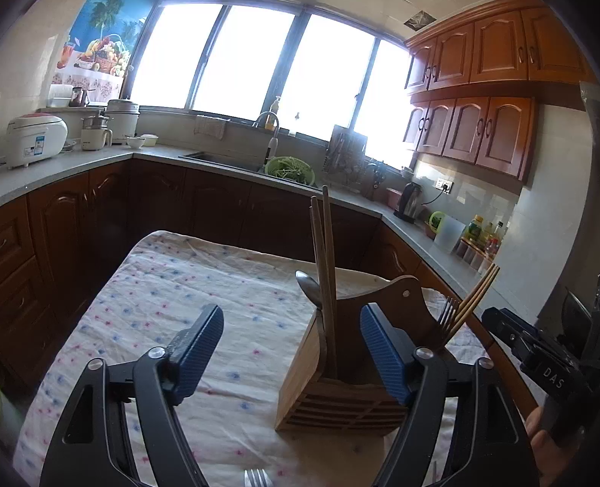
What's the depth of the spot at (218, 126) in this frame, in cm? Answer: 142.3 centimeters
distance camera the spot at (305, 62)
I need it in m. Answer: 1.455 meters
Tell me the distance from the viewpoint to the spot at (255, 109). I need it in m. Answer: 1.593 meters
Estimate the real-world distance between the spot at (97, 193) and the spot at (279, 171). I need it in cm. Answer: 101.4 centimeters
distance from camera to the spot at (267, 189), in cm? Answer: 112.9 centimeters
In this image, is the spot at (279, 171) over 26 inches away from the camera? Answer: yes
